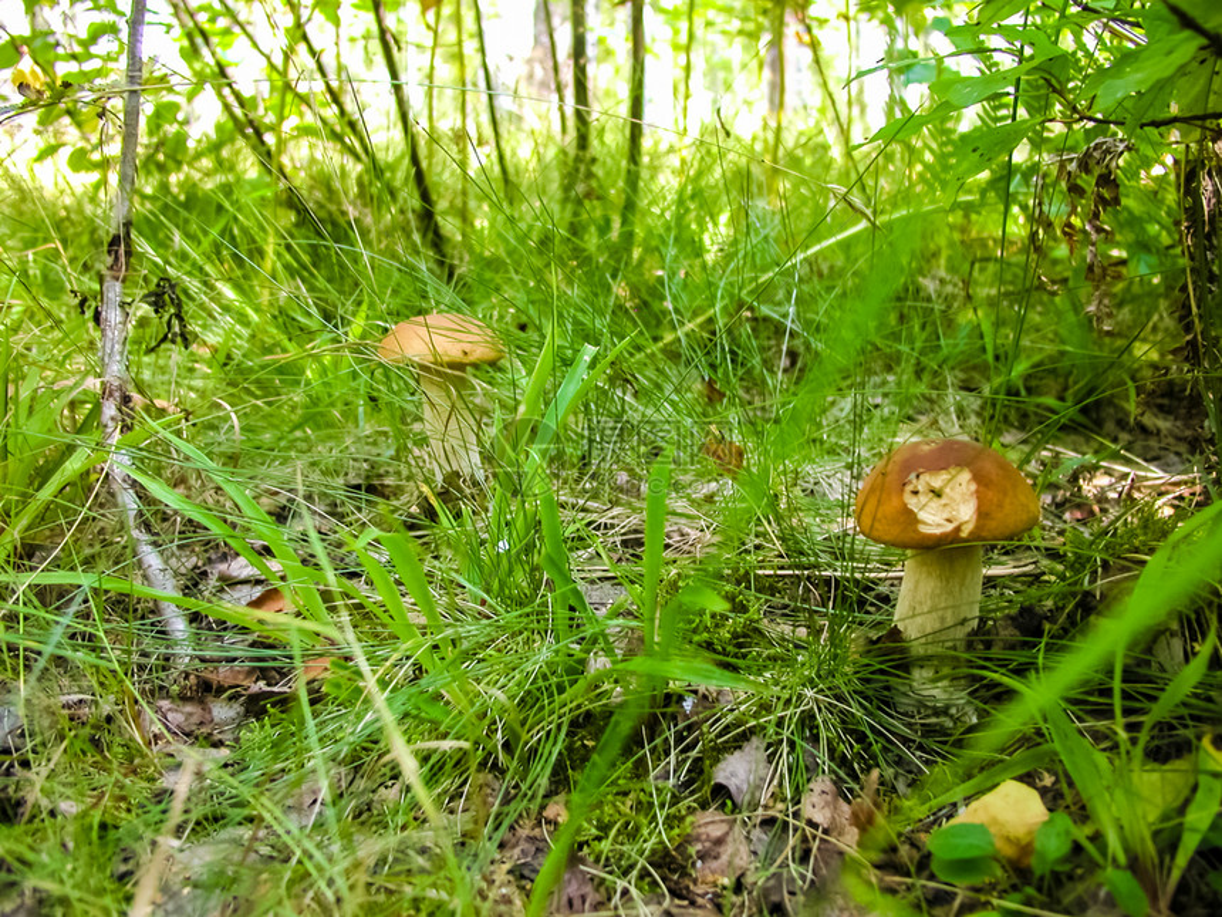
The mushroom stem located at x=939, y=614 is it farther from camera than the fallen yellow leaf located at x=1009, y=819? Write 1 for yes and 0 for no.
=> 1
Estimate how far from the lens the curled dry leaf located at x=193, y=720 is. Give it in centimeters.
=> Its depth is about 49.7 cm.
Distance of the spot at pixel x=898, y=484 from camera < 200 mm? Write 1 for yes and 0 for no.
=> 0
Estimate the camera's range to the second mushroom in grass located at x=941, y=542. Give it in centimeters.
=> 43.8 cm, roughly.
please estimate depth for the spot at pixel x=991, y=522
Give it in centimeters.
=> 43.2 cm, roughly.
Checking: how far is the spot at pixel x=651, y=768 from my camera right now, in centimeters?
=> 44.6 cm or so.
